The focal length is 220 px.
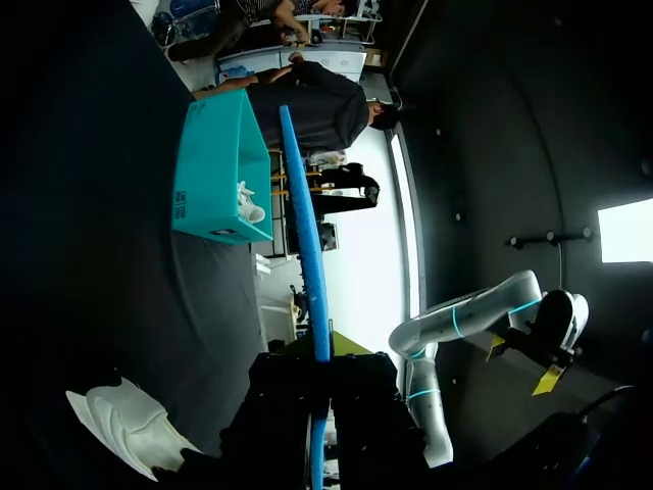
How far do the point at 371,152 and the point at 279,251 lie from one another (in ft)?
7.517

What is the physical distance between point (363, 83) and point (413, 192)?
2.071 m

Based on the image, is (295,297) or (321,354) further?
(295,297)

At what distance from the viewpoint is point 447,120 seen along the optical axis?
2.552m

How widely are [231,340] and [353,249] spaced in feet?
9.236

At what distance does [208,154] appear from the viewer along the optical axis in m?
0.330

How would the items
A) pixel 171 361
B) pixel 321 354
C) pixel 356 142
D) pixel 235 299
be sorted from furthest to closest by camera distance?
pixel 356 142, pixel 235 299, pixel 171 361, pixel 321 354

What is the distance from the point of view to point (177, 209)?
1.053 ft

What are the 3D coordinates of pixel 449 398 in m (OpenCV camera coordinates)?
(2.232, 2.659, 2.693)

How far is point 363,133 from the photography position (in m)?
3.434

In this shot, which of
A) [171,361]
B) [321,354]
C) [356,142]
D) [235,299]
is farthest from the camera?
[356,142]

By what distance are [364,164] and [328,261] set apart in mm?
1728

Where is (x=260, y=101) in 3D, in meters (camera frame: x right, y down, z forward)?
(-0.312, -0.724, 0.834)

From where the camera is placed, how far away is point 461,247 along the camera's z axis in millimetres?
2818

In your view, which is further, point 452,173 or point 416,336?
point 452,173

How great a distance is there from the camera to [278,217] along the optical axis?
10.461 feet

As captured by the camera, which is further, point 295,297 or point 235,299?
point 295,297

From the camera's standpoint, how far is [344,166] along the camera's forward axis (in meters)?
2.640

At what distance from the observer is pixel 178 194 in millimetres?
323

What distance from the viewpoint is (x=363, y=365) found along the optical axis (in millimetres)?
72

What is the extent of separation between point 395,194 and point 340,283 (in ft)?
5.642

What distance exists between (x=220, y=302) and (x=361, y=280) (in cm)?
286.6

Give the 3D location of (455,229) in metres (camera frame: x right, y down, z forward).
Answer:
(2.058, -0.332, 2.942)
